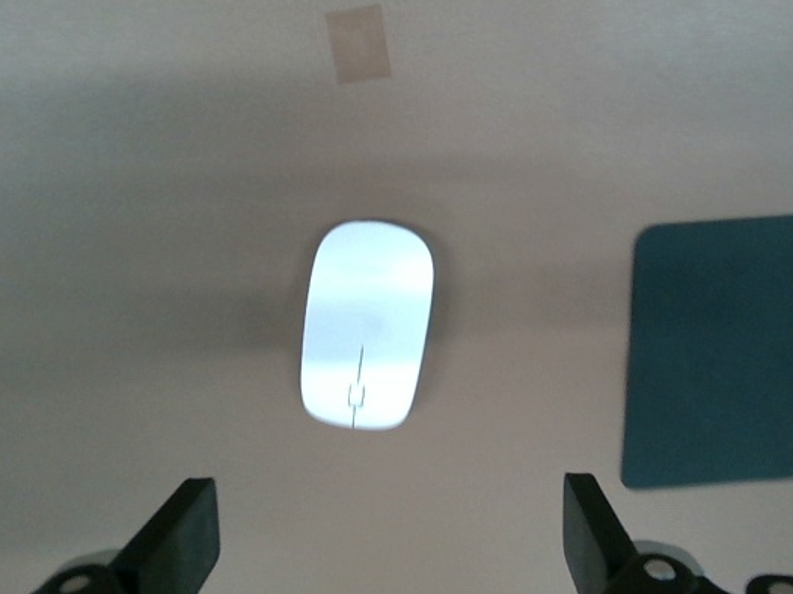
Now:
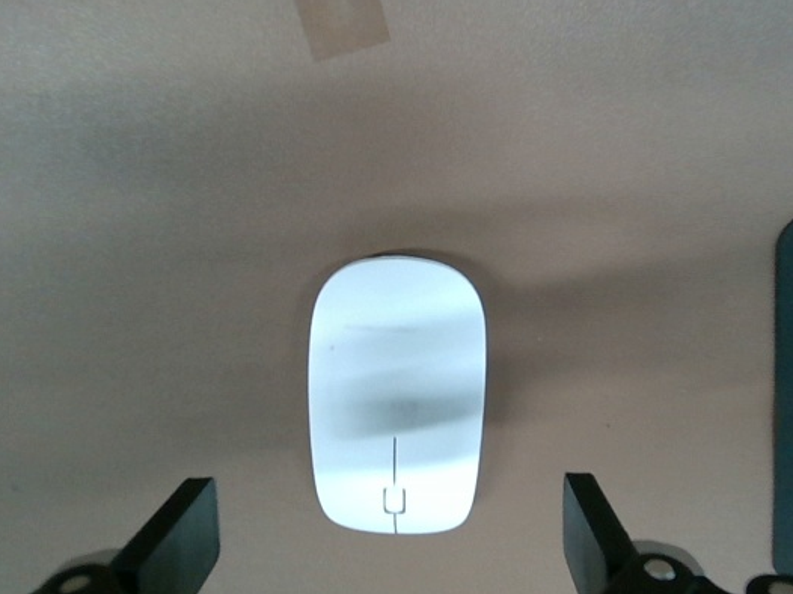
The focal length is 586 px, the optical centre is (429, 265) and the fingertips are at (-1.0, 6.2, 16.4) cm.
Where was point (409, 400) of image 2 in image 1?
[376, 321]
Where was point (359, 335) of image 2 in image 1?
[347, 272]
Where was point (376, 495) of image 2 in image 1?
[343, 389]
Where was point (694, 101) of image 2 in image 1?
[586, 142]
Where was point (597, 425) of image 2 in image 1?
[505, 357]
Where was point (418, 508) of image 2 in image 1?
[372, 404]
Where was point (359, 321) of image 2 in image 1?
[348, 263]
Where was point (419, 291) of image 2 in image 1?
[392, 248]
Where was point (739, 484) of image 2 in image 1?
[601, 412]
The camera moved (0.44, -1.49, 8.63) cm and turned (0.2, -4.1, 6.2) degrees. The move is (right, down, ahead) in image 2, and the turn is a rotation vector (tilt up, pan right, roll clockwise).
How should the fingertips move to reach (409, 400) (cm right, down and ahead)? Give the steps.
Same point in image 1: (376, 321)
Lens distortion: small
Corrected for the turn = (376, 321) rotated by (-0.2, 4.1, -6.2) degrees = (424, 326)
Parallax in y = 326 − 400 = -74 px
Pixels from centre = 326 − 265 = 61 px
Depth = (focal length × move down − pixels from centre × move ahead) ÷ parallax = (586 × (-1.49) − 61 × 8.63) ÷ (-74) = (-873.14 − 526.43) ÷ (-74) = -1399.57 ÷ (-74) = 18.9 cm
Right of the camera = (x − centre x) × depth ÷ focal length = (409 − 429) × 18.9 ÷ 586 = -0.6 cm
Down from the camera = (y − centre y) × depth ÷ focal length = (400 − 265) × 18.9 ÷ 586 = 4.4 cm
Offset = (right, down, depth) − fingertips = (-0.6, 4.4, 18.9) − (-1.0, 6.2, 16.4) = (0.4, -1.8, 2.5) cm
Between the fingers? no
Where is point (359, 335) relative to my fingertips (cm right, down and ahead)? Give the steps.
Same point in image 1: (347, 272)
Lens distortion: small
Corrected for the turn = (347, 272) rotated by (-0.2, 4.1, -6.2) degrees = (391, 280)
Parallax in y = 280 − 335 = -55 px
Pixels from centre = 280 − 265 = 15 px
Depth = (focal length × move down − pixels from centre × move ahead) ÷ parallax = (586 × (-1.49) − 15 × 8.63) ÷ (-55) = (-873.14 − 129.45) ÷ (-55) = -1002.59 ÷ (-55) = 18.2 cm
Right of the camera = (x − centre x) × depth ÷ focal length = (359 − 429) × 18.2 ÷ 586 = -2.2 cm
Down from the camera = (y − centre y) × depth ÷ focal length = (335 − 265) × 18.2 ÷ 586 = 2.2 cm
Offset = (right, down, depth) − fingertips = (-2.2, 2.2, 18.2) − (-1.0, 6.2, 16.4) = (-1.2, -4.0, 1.8) cm
Between the fingers? no
